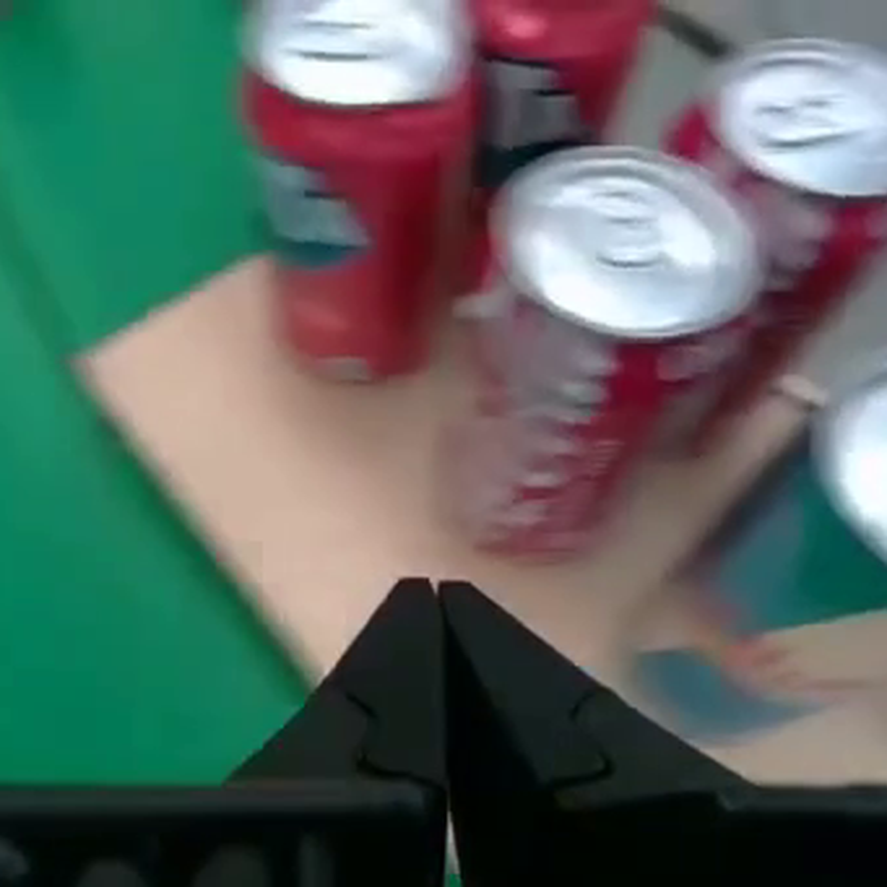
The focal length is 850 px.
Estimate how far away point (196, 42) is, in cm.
46.8
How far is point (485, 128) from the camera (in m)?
0.252
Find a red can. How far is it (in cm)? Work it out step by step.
Position in the image: (607, 339)
Endpoints: (476, 332), (718, 381)
Size in the image = √((718 - 476)² + (381 - 332)²) = 247 px
Physical size ≈ 5.4 cm
Distance = focal length · physical size / size in the image = 850 · 5.4 / 247 = 18.6 cm
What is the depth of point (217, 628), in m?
0.313
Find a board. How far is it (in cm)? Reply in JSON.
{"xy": [269, 446], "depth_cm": 29.3}
